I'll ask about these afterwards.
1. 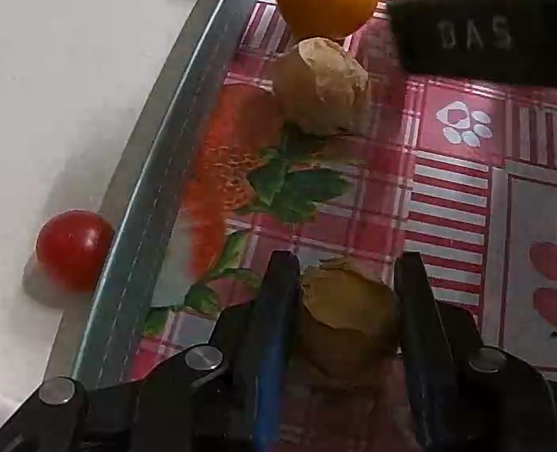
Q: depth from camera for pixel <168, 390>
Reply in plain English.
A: The camera's distance to pixel <168, 390> comes out to 7.6 centimetres.
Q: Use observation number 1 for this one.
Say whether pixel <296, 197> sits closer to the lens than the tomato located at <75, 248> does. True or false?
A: False.
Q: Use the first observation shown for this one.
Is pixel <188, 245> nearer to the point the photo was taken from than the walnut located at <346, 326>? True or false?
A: False.
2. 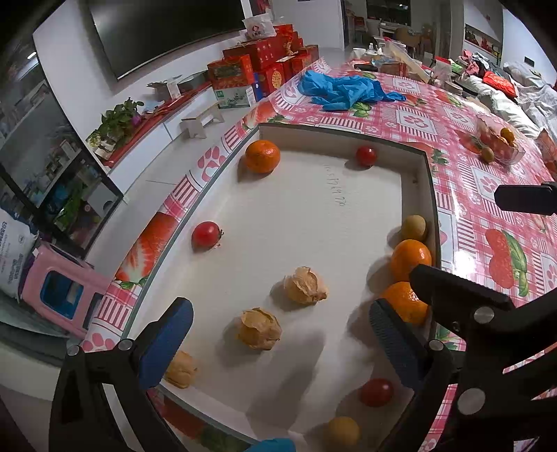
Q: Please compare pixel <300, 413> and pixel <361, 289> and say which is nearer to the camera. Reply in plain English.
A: Measured from the camera, the closer of pixel <300, 413> and pixel <361, 289> is pixel <300, 413>.
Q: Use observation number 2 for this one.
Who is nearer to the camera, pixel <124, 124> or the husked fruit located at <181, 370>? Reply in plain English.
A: When pixel <124, 124> and the husked fruit located at <181, 370> are compared by distance to the camera, the closer is the husked fruit located at <181, 370>.
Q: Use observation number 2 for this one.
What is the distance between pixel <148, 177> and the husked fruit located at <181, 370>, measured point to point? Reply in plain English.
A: A straight line from pixel <148, 177> to the husked fruit located at <181, 370> would be 146.1 centimetres long.
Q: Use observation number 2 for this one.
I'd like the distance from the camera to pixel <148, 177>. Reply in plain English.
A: Pixel <148, 177> lies at roughly 121.9 centimetres from the camera.
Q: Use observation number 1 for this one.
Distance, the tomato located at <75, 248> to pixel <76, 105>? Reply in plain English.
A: Taking depth into account, the tomato located at <75, 248> and pixel <76, 105> are 6.2 centimetres apart.
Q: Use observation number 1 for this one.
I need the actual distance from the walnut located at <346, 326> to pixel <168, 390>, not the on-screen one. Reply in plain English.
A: The distance from the walnut located at <346, 326> to pixel <168, 390> is 4.2 centimetres.
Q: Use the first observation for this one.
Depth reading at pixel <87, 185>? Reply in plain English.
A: The camera is separated from pixel <87, 185> by 14.1 centimetres.
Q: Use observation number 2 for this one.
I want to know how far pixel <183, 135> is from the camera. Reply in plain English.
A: Seen from the camera, pixel <183, 135> lies at a depth of 139.9 centimetres.
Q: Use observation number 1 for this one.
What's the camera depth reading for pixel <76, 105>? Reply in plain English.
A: The camera is separated from pixel <76, 105> by 15.3 centimetres.
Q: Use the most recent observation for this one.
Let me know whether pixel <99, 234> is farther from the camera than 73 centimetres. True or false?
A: True.
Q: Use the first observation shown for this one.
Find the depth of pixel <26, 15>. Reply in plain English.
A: From the lens, pixel <26, 15> is about 17.2 centimetres away.
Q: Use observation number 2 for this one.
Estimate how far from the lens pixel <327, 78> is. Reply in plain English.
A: The range from the camera to pixel <327, 78> is 36.8 centimetres.
